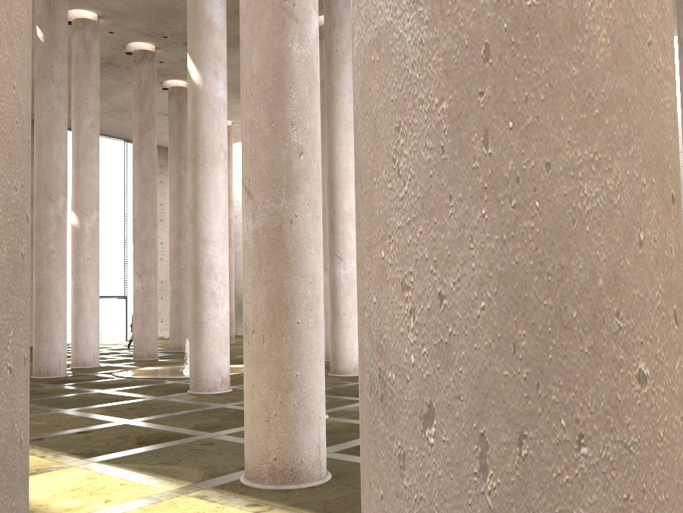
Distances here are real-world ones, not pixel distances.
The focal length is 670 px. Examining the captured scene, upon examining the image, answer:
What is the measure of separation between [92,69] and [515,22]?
20.8 meters

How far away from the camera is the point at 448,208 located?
142 cm

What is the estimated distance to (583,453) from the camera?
4.33ft

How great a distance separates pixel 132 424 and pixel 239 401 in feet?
8.12

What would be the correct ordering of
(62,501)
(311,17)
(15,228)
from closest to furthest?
(15,228), (62,501), (311,17)

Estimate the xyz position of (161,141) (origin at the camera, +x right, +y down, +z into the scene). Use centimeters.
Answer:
(-959, -610, 3574)

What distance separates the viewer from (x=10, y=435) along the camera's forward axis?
85.0 inches

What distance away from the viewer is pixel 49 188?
1692 centimetres

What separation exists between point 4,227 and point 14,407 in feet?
1.94

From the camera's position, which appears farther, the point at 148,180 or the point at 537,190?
the point at 148,180

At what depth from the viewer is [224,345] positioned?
522 inches

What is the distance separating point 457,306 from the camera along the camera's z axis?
1394mm

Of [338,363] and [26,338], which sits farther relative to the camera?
[338,363]

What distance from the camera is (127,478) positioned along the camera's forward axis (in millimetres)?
6592

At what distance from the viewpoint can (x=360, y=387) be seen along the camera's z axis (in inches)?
66.0

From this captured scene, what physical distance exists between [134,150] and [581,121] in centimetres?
2245

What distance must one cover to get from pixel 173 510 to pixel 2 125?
4.20 meters

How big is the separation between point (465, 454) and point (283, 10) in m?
5.86

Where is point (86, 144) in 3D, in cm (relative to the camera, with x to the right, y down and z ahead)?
(-750, -328, 1973)

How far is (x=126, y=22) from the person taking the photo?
20.8 metres

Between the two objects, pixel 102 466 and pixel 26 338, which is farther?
pixel 102 466

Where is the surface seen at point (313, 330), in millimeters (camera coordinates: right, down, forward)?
(-268, 705, 6390)

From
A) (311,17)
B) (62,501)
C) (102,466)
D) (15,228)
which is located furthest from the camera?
(102,466)
